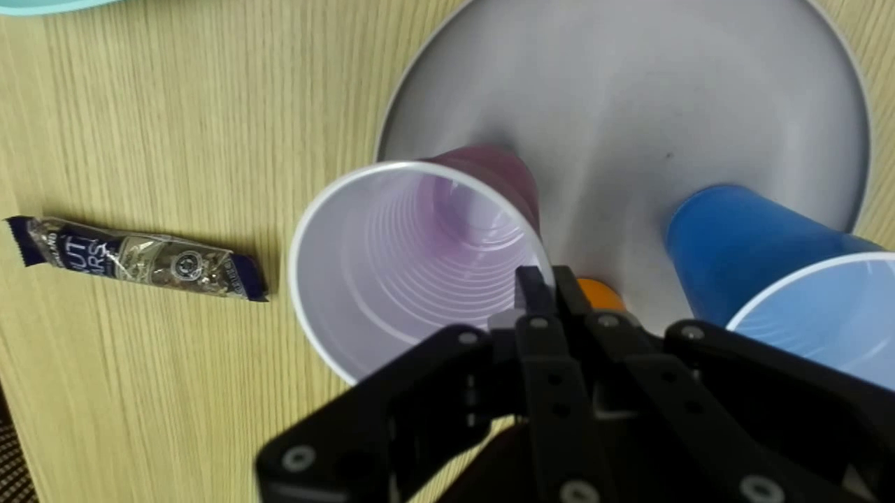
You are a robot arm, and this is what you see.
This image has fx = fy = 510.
Question: Width of the bar please. Answer in inches.
Answer: 1.3

Question: I'm curious how long the bar is. Answer in inches.
Answer: 6.3

